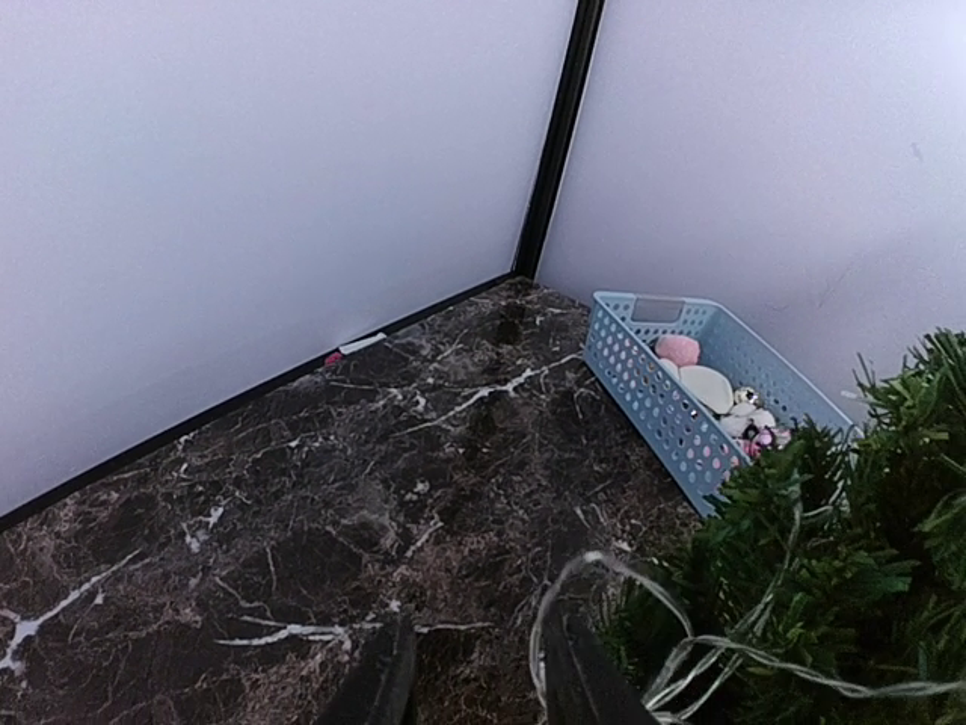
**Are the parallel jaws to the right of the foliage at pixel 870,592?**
No.

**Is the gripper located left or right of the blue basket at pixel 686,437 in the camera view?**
Left.

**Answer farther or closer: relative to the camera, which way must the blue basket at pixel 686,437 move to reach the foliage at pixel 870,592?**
Closer.

